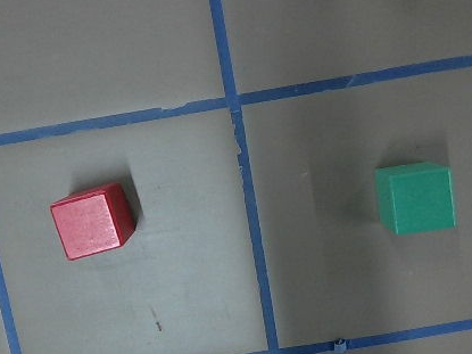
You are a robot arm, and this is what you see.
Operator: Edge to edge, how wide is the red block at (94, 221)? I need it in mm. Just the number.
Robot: 65
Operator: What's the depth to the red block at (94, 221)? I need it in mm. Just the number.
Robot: 427
